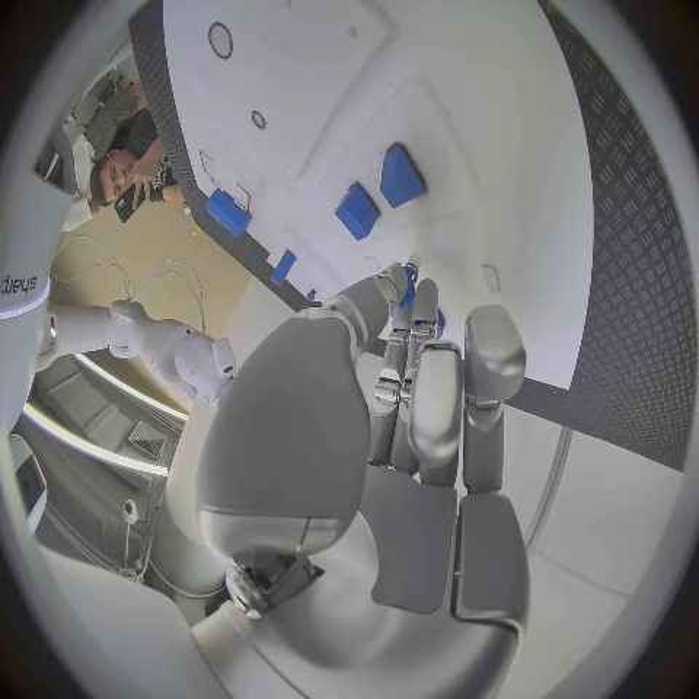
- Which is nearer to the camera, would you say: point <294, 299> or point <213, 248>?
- Point <294, 299>
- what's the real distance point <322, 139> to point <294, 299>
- About 19.1 inches
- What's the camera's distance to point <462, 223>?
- About 3.6 inches
